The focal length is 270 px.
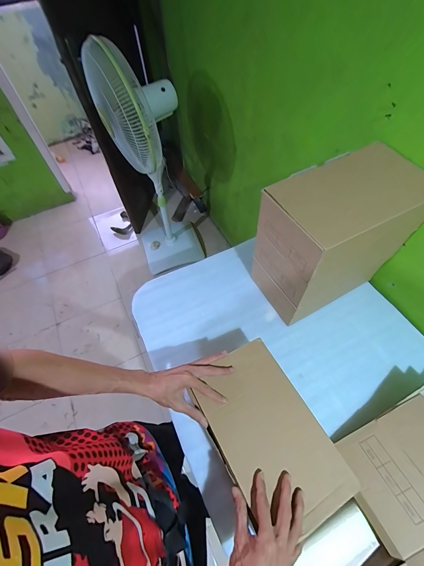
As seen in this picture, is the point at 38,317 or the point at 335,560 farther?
the point at 38,317

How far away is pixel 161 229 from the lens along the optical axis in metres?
1.97

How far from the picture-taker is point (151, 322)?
777 mm

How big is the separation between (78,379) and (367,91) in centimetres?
86.5

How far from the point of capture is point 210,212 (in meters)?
2.08

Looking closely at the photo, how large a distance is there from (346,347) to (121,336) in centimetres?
134.1

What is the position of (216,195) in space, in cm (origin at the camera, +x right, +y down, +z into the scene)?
(3.1, -61.0, 187.8)

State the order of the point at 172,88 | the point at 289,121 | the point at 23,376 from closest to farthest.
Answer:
the point at 23,376 → the point at 289,121 → the point at 172,88

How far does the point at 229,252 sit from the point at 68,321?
1.31m

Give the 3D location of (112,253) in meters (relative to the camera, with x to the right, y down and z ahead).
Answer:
(-0.767, -0.226, 2.067)

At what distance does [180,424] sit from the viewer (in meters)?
0.64

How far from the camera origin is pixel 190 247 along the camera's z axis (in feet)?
6.27

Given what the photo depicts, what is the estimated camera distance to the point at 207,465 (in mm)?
599

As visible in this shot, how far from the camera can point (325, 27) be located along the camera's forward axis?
63.1 cm

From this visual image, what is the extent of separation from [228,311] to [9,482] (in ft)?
2.04

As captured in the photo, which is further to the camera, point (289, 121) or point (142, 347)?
point (142, 347)

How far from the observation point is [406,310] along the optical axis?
75.5 cm

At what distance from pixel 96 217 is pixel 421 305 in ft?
7.86

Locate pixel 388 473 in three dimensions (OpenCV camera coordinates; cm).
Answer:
(34.8, 37.6, 53.6)

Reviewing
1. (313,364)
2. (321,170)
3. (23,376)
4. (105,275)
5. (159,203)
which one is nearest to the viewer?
(23,376)

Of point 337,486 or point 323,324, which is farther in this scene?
point 323,324

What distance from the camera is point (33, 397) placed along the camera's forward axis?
41.7 centimetres

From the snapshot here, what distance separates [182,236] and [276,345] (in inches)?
54.71
